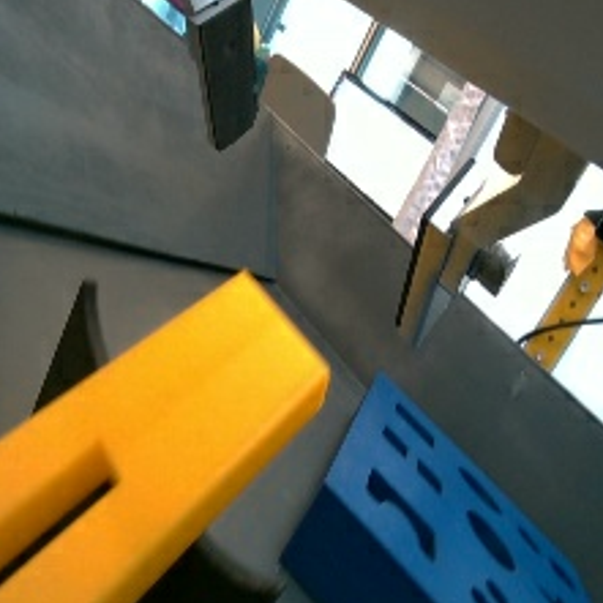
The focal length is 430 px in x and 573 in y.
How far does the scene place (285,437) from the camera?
15.6 cm

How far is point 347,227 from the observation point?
598 millimetres

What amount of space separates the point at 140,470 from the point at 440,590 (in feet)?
0.600

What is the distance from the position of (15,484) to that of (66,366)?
2.29 inches

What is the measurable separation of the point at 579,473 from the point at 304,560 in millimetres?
367

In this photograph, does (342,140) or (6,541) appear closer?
(6,541)

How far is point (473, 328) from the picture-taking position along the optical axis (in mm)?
523

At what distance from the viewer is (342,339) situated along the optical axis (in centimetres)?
57.7

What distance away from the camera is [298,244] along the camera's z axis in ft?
2.040

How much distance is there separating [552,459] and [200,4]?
50.0 centimetres

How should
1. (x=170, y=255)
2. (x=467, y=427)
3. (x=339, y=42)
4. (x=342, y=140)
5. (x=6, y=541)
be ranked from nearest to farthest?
(x=6, y=541), (x=170, y=255), (x=467, y=427), (x=342, y=140), (x=339, y=42)

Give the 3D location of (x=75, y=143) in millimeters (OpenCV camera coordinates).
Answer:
(-193, -101, 356)

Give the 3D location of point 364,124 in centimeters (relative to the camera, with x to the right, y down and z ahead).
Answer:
(36.5, -77.5, 246.7)

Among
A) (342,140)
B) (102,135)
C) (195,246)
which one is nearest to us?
(102,135)

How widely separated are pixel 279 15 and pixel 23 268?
4307 millimetres

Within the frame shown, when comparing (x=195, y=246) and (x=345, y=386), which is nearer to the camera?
(x=195, y=246)

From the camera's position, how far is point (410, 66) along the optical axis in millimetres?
3176

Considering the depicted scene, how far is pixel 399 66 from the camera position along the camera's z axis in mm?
3198

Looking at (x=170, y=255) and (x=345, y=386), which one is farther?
(x=345, y=386)

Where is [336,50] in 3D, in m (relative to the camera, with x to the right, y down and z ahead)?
(0.312, -1.658, 3.708)

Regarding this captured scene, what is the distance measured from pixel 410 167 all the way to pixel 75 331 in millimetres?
2382

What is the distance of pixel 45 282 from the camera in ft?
0.952

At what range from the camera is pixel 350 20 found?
144.18 inches
